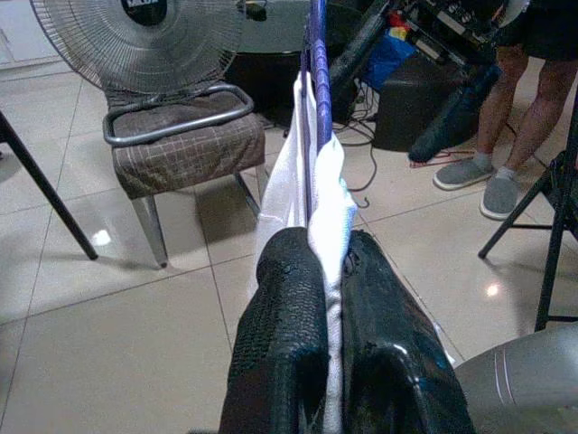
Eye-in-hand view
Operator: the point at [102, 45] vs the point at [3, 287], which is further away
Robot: the point at [3, 287]
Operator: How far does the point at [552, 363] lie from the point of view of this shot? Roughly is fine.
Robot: 35 centimetres
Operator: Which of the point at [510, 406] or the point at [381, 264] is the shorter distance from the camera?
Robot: the point at [381, 264]
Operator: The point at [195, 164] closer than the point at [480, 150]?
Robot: yes
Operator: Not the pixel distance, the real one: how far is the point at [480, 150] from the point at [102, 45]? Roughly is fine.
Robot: 129 centimetres
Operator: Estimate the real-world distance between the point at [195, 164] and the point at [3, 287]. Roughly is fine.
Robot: 73 centimetres
